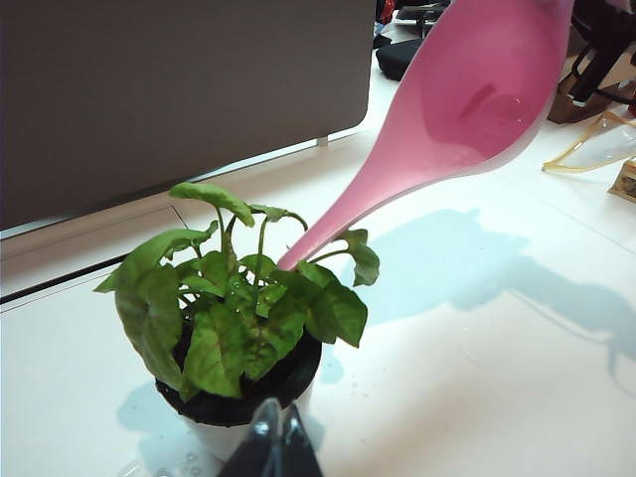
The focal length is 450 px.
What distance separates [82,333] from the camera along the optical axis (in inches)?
21.18

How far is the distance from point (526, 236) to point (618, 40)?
0.37m

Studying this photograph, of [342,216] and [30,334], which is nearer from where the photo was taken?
[342,216]

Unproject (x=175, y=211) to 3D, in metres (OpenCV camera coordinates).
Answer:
(-0.243, -0.046, 0.727)

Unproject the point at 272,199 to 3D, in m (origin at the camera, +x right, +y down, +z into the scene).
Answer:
(-0.090, -0.068, 0.755)

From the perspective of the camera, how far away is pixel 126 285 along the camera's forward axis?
0.24m

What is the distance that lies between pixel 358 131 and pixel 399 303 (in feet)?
1.59

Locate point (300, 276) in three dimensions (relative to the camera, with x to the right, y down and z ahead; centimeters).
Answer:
(-1.7, 2.5, 30.0)

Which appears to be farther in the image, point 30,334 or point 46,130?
point 46,130

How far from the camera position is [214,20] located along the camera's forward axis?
0.64 meters

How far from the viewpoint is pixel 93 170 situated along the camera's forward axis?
0.67m

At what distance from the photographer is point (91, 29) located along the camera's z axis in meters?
0.57

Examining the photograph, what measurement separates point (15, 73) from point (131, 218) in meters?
0.24

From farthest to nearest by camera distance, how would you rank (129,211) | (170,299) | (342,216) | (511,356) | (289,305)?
(129,211) → (511,356) → (342,216) → (289,305) → (170,299)

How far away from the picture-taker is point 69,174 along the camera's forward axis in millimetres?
658

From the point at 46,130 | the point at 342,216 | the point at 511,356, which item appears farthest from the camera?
the point at 46,130

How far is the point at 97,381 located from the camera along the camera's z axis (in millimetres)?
489

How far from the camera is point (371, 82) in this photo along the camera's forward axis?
45.41 inches

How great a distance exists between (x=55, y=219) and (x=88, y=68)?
0.822ft

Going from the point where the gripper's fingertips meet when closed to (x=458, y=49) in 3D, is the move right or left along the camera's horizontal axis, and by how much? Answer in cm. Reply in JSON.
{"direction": "right", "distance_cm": 12.7}

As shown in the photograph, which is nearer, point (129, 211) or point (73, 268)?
point (73, 268)

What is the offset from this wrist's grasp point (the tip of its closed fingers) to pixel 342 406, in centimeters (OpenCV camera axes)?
(2.6, 13.6, 37.4)

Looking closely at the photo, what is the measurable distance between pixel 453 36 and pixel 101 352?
1.623 feet

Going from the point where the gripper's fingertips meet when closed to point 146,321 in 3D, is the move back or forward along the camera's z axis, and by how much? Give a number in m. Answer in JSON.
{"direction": "forward", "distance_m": 0.140}

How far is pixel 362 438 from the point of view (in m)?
0.44

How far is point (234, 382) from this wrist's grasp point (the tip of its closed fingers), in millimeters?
166

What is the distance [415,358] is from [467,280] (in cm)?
15.4
